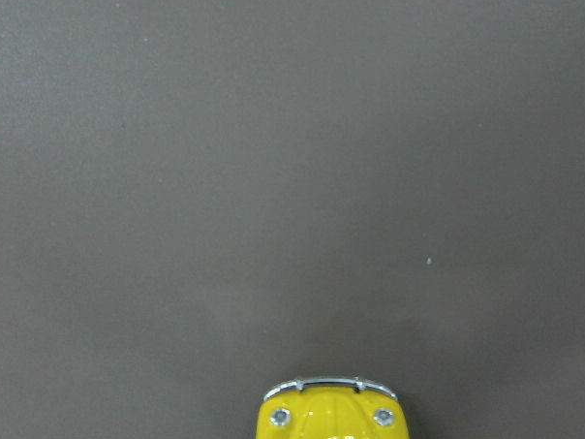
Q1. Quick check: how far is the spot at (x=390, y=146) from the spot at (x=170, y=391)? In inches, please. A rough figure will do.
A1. 5 inches

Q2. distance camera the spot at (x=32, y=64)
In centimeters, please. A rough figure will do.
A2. 20 centimeters

